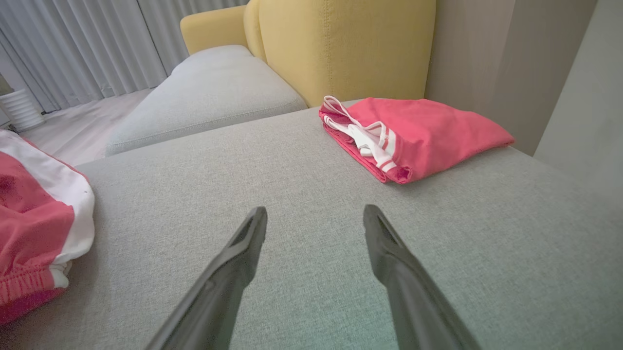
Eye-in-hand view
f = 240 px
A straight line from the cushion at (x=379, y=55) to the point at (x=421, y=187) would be 47.4 cm long.
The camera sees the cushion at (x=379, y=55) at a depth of 57.6 cm.
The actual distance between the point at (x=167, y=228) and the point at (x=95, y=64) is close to 416.5 cm.
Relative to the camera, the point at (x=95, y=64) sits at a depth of 295.1 cm.
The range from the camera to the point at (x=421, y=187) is 24.1 cm.
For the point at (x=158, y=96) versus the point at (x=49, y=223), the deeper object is the point at (x=158, y=96).
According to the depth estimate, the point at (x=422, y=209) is 22.0 cm from the camera.
